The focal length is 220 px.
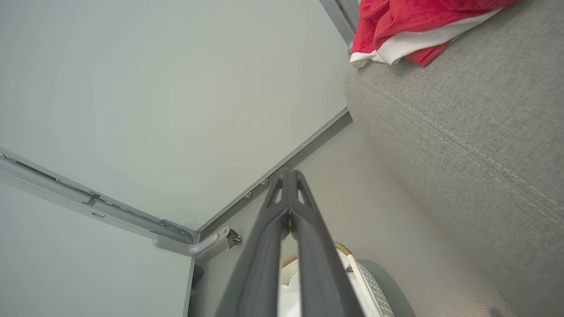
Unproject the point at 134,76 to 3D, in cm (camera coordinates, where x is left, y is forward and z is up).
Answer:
(40.5, 57.9, 27.0)

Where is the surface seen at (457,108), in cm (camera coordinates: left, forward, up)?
(-15.5, 18.5, 5.8)

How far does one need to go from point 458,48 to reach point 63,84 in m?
0.846

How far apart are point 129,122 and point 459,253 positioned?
2.982 feet

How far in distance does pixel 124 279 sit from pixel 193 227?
14.27 inches

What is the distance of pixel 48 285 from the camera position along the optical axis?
518mm

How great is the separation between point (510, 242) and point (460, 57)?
168 mm

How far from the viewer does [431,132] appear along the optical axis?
0.207 metres

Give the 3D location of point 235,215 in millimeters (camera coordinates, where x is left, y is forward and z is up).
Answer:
(219, 1020, -194)

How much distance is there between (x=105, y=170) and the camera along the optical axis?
2.456 ft

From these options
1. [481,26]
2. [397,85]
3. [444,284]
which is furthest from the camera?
[444,284]

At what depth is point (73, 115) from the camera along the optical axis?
0.607 meters

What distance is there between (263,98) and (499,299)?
700 mm

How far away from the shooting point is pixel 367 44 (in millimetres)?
299

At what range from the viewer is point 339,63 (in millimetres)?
641

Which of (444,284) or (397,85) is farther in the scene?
(444,284)

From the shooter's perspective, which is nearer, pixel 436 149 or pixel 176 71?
pixel 436 149

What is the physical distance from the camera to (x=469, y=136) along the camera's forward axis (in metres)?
0.173

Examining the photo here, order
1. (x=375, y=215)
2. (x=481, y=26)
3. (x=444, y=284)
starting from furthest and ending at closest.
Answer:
1. (x=375, y=215)
2. (x=444, y=284)
3. (x=481, y=26)

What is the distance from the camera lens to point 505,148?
14.9 centimetres

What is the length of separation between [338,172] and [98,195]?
904 mm

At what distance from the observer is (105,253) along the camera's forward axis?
67.1 centimetres

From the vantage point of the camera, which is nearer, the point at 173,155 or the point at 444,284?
the point at 444,284
